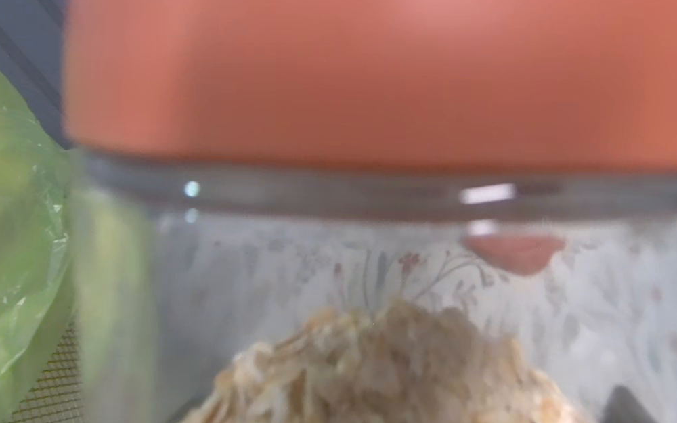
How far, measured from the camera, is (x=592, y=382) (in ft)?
0.16

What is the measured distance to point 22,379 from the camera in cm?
20.2

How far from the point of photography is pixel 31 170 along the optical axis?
21.6cm

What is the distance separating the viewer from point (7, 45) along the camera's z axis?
51.8 centimetres

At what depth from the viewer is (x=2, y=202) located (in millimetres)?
203

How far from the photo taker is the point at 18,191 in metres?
0.21

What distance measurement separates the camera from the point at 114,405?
9.3cm
